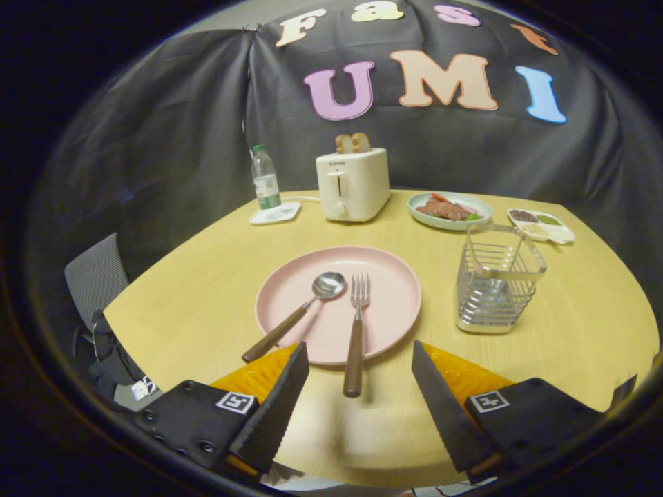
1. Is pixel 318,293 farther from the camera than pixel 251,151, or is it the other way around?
Pixel 251,151, it's more distant.
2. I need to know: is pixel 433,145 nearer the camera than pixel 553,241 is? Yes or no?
no
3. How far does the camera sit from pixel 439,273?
I'd say 303 mm.
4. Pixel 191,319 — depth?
It's roughly 289 mm from the lens.
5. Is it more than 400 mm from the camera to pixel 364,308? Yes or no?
no
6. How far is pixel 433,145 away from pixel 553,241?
Around 514 mm.
